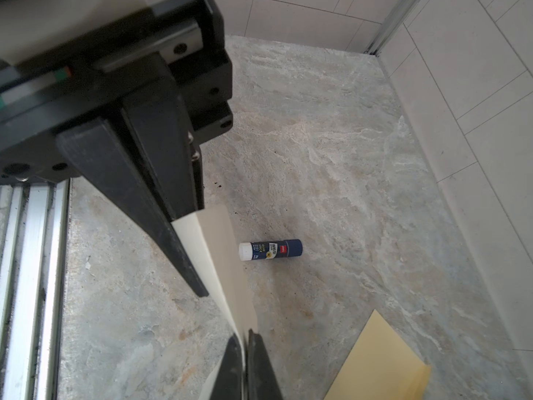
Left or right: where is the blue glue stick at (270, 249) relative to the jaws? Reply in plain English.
To bring the tool in line with the blue glue stick at (270, 249), nudge it right.
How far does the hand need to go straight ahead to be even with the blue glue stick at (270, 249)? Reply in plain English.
The fingertips would come level with the blue glue stick at (270, 249) after a forward move of 0.241 meters.
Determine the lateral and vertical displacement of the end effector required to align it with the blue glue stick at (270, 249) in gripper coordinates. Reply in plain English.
The alignment correction needed for the blue glue stick at (270, 249) in the gripper frame is 0.042 meters to the right and 0.128 meters down.
